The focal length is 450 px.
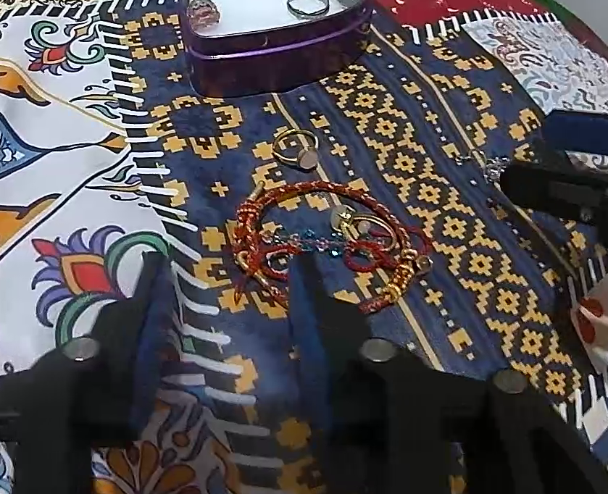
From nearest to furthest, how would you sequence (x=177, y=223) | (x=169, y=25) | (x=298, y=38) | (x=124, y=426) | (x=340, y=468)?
(x=124, y=426) < (x=340, y=468) < (x=177, y=223) < (x=298, y=38) < (x=169, y=25)

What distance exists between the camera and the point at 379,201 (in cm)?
17.1

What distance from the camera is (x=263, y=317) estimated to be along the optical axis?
138 millimetres

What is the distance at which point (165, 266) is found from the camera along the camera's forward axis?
11.4 cm

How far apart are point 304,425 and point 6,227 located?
0.351ft

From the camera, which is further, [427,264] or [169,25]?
[169,25]

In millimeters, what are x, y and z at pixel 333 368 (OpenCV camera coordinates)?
(6, 23, 81)

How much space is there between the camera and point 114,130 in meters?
0.172

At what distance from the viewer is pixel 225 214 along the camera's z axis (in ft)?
0.524

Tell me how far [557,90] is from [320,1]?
14.1 cm

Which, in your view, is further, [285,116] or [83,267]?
[285,116]

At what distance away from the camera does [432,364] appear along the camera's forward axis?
0.137m

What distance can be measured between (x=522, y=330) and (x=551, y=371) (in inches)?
0.77

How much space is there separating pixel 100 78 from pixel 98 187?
0.077m

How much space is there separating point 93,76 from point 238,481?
0.183m

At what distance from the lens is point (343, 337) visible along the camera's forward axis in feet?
0.296

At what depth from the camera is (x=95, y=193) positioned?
5.49 inches

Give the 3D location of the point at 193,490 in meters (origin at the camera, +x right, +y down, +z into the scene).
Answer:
(-0.024, 0.064, 0.099)

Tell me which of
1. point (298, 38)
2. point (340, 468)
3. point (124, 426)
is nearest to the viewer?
point (124, 426)

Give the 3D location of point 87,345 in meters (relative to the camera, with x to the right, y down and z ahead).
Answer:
(-0.042, 0.022, 0.081)

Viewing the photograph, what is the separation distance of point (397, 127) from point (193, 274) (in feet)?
0.352

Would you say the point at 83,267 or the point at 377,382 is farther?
the point at 83,267

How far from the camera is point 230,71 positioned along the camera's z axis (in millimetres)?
178
